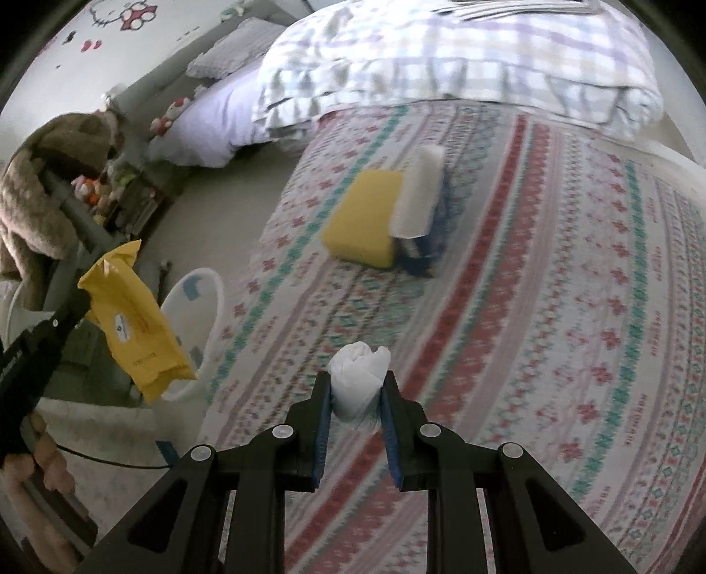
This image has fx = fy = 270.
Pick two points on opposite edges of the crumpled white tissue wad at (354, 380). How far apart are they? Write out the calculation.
Physical size ≈ 3.7 cm
Opposite edges: (344, 423), (364, 342)
Apparent size = √((364 − 344)² + (423 − 342)²) = 83 px
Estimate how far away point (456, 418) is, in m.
0.158
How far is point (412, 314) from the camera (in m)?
0.196
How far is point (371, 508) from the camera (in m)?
0.151
